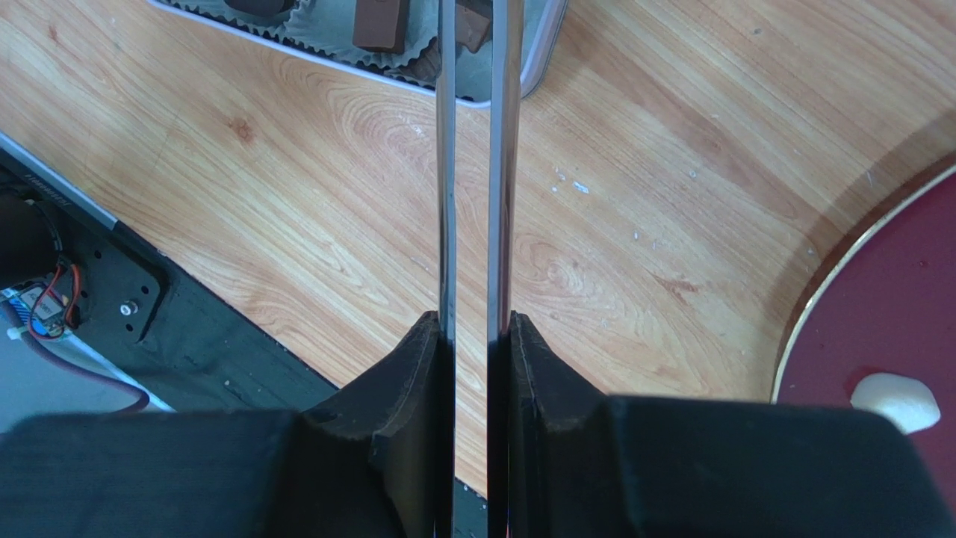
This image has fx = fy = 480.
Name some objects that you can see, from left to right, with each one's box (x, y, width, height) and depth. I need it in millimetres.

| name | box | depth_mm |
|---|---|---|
| dark red plate | [773, 167, 183, 344] | 232 |
| white oval object | [851, 373, 90, 62] | 232 |

